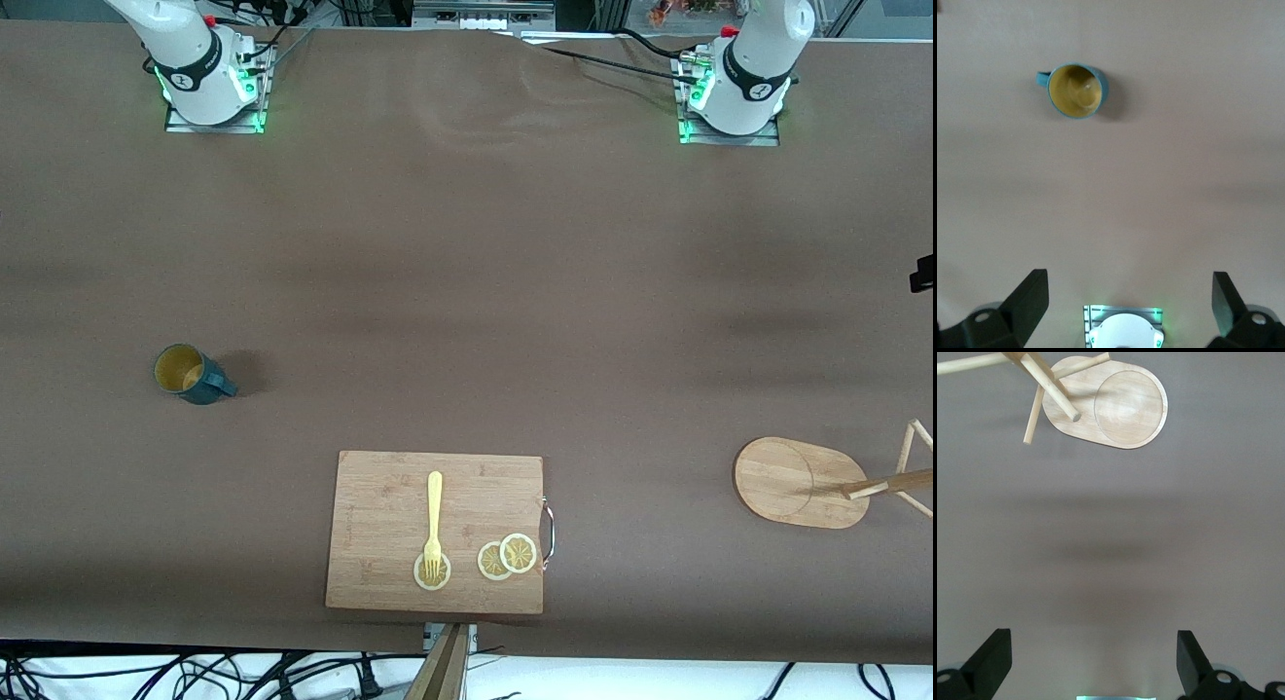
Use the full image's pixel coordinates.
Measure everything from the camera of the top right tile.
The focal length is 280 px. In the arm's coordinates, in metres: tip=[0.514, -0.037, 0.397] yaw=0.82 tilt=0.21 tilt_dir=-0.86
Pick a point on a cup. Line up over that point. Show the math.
Cup: pixel (1076, 90)
Going straight down, the gripper lands at: (1147, 140)
Offset right in the picture ≈ -0.127 m
Offset up in the picture ≈ 0.096 m
Picture right, in the arm's axes = (cos(yaw), sin(yaw)) = (cos(0.82), sin(0.82)) = (0.682, 0.731)
Picture up, in the arm's axes = (-sin(yaw), cos(yaw)) = (-0.731, 0.682)
Move = offset right * picture right + offset up * picture up = -0.127 * (0.682, 0.731) + 0.096 * (-0.731, 0.682) = (-0.157, -0.027) m
Target = tip + move = (0.514, -0.037) + (-0.157, -0.027) = (0.357, -0.064) m
Distance to move = sqrt((-0.157)^2 + (-0.027)^2) = 0.159 m
Already lined up (within 0.02 m)? 0.159 >= 0.02, so no
